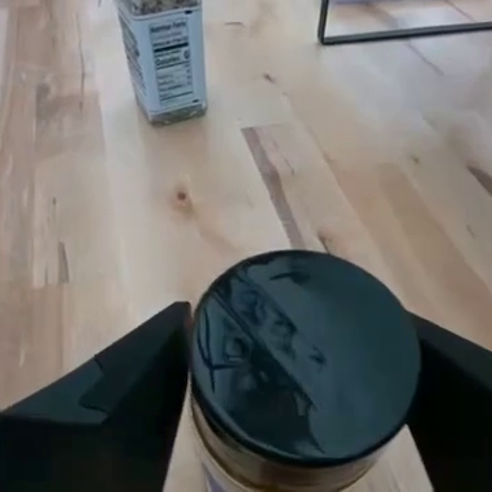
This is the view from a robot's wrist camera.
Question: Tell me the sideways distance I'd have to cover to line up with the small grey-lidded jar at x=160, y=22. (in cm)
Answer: 6.1 to the left

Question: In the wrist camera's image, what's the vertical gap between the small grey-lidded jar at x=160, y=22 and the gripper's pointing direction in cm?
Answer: 8.8 up

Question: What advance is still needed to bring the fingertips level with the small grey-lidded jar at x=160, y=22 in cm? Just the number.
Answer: 18.3

